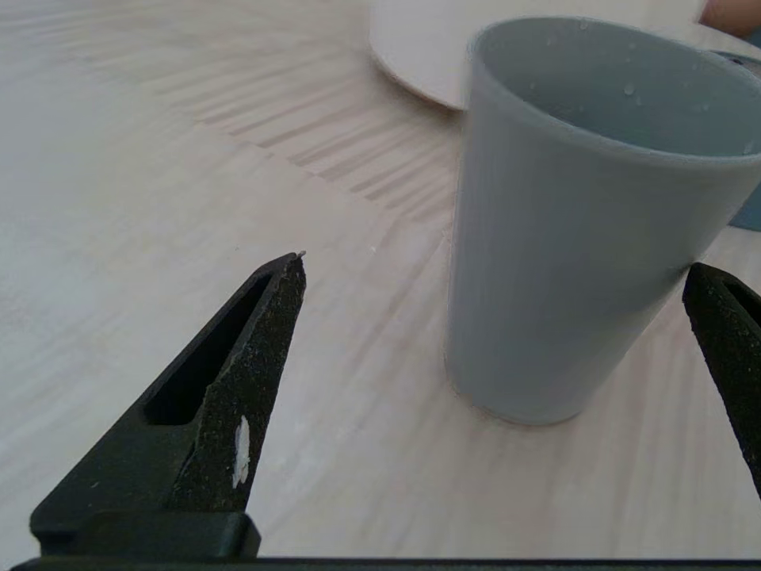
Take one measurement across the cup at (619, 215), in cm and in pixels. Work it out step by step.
Actual span ≈ 10.6 cm
Edge pixels: (602, 383), (639, 30)
Span in the image = √((639 - 602)² + (383 - 30)²) = 355 px
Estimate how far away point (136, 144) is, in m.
0.287
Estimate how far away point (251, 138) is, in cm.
30.5
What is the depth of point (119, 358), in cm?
18.5
